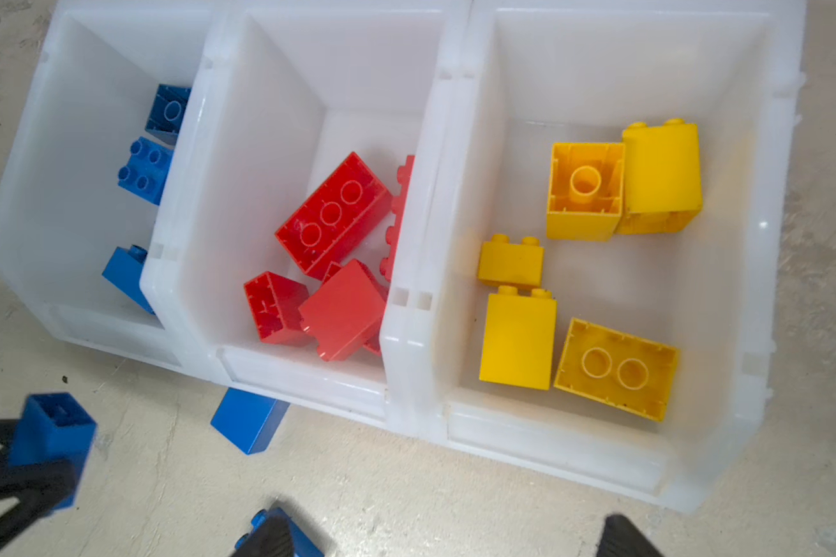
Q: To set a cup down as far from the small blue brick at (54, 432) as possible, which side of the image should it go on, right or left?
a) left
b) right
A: b) right
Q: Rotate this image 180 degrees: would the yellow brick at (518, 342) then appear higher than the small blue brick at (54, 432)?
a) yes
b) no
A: b) no
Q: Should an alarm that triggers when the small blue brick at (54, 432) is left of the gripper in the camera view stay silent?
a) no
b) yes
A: a) no
